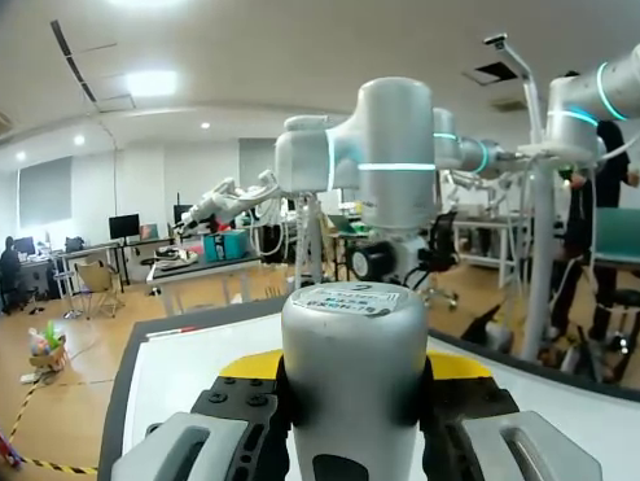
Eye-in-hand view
Q1. Quick one: pixel (261, 283) nearer the lens than pixel (494, 329)?
A1. no

Q2. Work out how far pixel (197, 33) is from pixel (365, 71). Report lengths in metres.
A2. ~2.01 m

Q3. What distance is pixel (163, 139) from the camera at (metres)?
A3. ~4.22 m

Q4. Which of these two is further from the camera: pixel (517, 323), pixel (365, 71)?
A4. pixel (365, 71)

Q5. Checking: how far is pixel (197, 33) from my camera right now (metres)?
A5. ~1.71 m

Q6. Tell me the distance from the viewpoint to pixel (482, 245). Report lengths in metres.
A6. ~3.41 m

